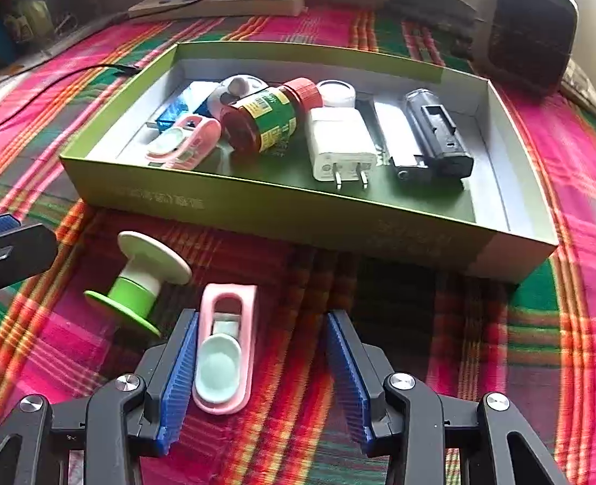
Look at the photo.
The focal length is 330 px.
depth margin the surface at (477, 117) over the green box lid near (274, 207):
0.083 m
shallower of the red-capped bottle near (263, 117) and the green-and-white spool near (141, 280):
the green-and-white spool
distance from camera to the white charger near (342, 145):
0.162 m
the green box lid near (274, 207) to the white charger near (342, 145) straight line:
0.055 m
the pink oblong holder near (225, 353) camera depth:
0.111 m
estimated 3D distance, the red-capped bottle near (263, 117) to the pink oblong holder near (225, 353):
0.117 m
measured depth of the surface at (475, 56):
0.290 m
